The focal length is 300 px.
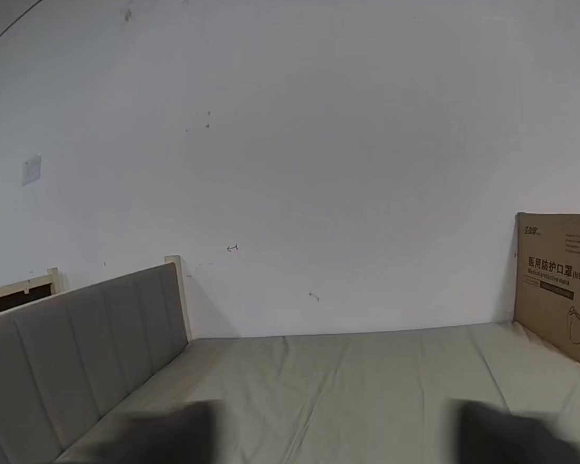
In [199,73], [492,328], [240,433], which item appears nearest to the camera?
[240,433]

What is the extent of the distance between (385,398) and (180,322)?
87.8 centimetres

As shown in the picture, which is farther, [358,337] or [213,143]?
[213,143]

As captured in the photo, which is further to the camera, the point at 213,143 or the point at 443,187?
the point at 213,143

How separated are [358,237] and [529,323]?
0.827 meters

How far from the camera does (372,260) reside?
1.158 m

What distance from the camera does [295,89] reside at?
119.4cm

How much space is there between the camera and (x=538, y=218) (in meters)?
0.909

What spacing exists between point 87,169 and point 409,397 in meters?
1.717

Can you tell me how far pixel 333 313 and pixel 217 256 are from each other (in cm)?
54.2

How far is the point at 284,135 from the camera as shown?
1202 mm

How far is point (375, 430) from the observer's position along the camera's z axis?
527 mm

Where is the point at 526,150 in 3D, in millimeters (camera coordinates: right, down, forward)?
(1035, -419, 1041)

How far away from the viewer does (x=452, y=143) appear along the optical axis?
43.42 inches

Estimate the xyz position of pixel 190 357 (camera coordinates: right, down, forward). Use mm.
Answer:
(-390, 459, 1032)

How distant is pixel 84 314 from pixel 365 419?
0.768 meters

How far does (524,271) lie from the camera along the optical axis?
3.296 ft

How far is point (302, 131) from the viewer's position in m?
1.191

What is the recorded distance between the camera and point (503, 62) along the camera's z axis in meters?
1.044

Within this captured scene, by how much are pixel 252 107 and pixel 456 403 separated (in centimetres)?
127.9

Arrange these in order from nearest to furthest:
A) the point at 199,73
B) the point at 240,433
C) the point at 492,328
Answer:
the point at 240,433, the point at 492,328, the point at 199,73

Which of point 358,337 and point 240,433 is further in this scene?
point 358,337

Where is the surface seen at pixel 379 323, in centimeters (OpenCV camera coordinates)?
(36.7, 37.7, 115.2)
